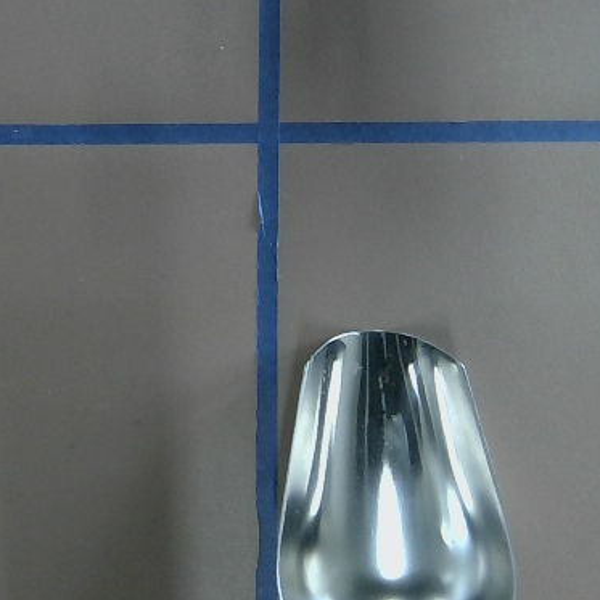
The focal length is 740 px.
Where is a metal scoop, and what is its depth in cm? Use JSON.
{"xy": [386, 502], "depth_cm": 32.5}
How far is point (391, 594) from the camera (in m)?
0.323
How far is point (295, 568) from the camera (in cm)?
32.8
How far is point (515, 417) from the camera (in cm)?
34.7
